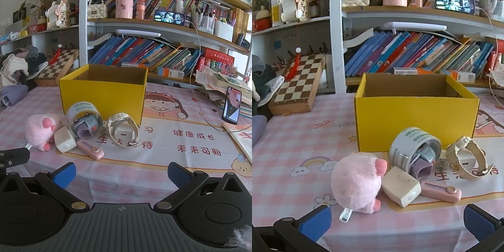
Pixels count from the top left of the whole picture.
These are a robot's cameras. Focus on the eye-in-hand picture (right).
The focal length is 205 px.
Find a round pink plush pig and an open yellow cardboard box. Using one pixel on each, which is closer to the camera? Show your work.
Round pink plush pig: at (358, 184), depth ≈ 25.0 cm
Open yellow cardboard box: at (415, 116), depth ≈ 36.5 cm
Depths: 25.0 < 36.5
Closer: round pink plush pig
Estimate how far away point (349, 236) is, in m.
0.26
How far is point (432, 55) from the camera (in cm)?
74.6
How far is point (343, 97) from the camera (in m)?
0.68
